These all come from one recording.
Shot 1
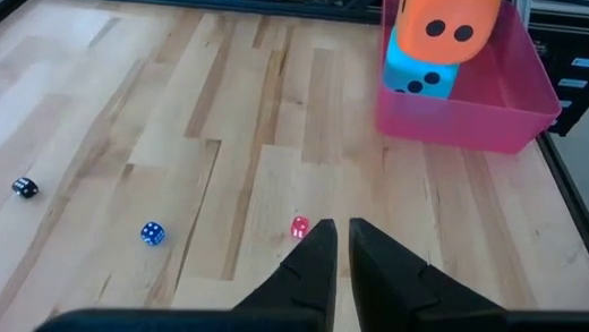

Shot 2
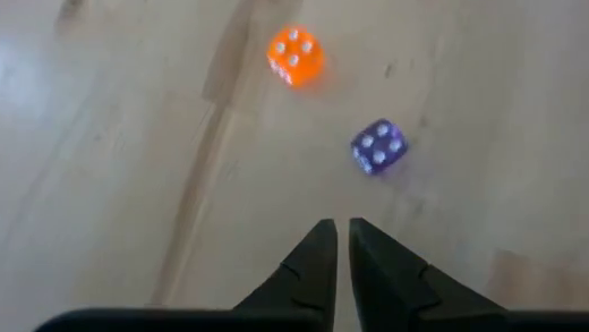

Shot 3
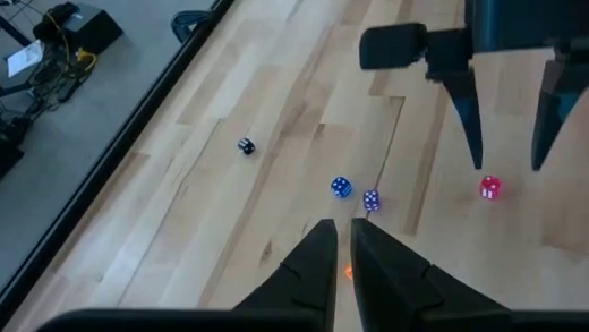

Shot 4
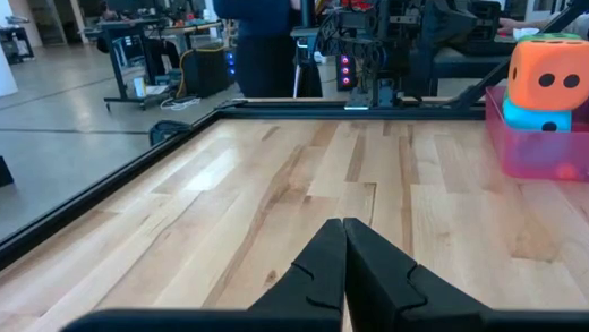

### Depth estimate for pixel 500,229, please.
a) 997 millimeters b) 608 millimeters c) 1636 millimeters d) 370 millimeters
d

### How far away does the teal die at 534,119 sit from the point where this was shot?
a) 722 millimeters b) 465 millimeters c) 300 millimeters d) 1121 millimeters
b

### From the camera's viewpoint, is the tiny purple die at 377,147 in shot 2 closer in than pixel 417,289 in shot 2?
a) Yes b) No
b

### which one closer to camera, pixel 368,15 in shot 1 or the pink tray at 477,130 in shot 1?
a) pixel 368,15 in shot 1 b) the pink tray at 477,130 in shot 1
b

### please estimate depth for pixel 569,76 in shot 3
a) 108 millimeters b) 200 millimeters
b

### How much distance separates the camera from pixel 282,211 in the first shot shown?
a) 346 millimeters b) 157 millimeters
a

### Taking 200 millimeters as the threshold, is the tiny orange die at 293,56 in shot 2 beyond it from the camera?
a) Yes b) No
b

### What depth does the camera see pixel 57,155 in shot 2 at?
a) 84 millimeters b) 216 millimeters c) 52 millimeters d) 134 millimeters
d

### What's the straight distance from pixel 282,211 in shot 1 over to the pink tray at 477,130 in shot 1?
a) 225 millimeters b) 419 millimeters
a

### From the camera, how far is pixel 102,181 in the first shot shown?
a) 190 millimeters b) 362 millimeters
b

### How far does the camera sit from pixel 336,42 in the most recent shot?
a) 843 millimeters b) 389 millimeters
a

